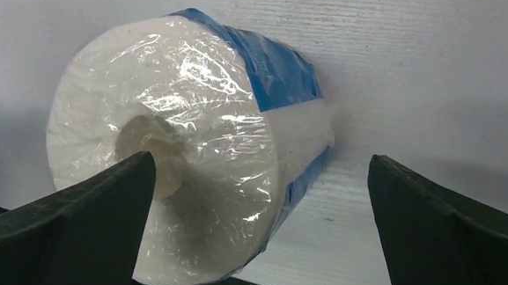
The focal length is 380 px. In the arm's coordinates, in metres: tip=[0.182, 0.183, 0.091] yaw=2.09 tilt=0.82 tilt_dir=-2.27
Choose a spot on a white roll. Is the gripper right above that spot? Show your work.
White roll: pixel (184, 88)
Going straight down, the gripper lands at: (260, 160)
Gap right in the picture: about -0.024 m
Gap up in the picture: about 0.029 m
Picture right, in the arm's axes = (cos(yaw), sin(yaw)) = (cos(2.09), sin(2.09)) = (-0.496, 0.868)
Picture up, in the arm's axes = (-sin(yaw), cos(yaw)) = (-0.868, -0.496)
Move = gap right * picture right + gap up * picture up = -0.024 * (-0.496, 0.868) + 0.029 * (-0.868, -0.496) = (-0.013, -0.035) m
Target = tip + move = (0.182, 0.183) + (-0.013, -0.035) = (0.169, 0.148) m
Distance to move = sqrt((-0.013)^2 + (-0.035)^2) = 0.037 m
Lined up (within 0.02 m)? 0.037 >= 0.02, so no
